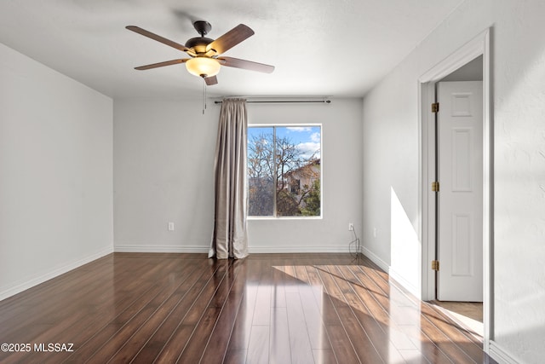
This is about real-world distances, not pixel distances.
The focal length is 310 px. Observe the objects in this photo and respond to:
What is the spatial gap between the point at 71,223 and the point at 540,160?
475 cm

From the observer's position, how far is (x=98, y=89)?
4602 mm

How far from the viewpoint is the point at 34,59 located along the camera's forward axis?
11.3 feet

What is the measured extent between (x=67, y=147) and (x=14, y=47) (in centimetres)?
125

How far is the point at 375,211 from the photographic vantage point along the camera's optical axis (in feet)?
14.6

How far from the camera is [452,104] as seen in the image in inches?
117

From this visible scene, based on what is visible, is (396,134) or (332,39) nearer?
(332,39)

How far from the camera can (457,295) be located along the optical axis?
9.83 ft

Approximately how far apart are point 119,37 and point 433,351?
3.62 m

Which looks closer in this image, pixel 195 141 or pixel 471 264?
pixel 471 264

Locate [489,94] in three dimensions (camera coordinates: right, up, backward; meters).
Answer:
(1.41, 0.57, -2.04)

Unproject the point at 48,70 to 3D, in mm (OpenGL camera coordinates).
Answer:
(-2621, 1308, -3684)

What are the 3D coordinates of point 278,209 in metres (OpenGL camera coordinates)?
(0.09, -0.45, -5.23)

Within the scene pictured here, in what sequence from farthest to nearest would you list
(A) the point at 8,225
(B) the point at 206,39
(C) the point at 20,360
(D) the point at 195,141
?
1. (D) the point at 195,141
2. (A) the point at 8,225
3. (B) the point at 206,39
4. (C) the point at 20,360

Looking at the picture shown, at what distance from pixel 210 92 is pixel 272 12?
2.43 metres

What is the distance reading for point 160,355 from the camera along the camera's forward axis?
2.02 meters

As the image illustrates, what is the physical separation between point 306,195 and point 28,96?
3.87 meters

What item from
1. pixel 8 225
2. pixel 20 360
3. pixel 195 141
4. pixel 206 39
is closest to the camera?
pixel 20 360

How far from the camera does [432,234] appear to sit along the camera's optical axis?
300 cm

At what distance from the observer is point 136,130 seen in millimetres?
5113

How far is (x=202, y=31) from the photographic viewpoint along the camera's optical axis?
2695mm

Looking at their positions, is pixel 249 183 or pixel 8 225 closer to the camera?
pixel 8 225

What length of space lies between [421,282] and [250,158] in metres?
3.17
